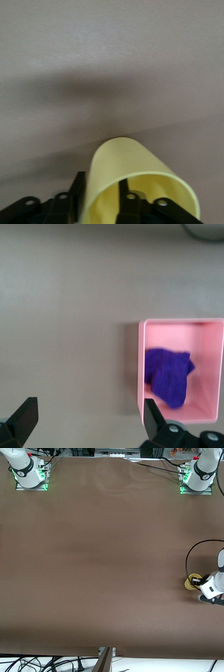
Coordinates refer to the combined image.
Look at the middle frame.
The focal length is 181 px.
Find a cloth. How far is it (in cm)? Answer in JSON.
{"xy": [167, 377], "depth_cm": 60.8}
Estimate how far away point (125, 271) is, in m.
0.58
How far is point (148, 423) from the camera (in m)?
0.13
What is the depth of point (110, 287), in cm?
58.8
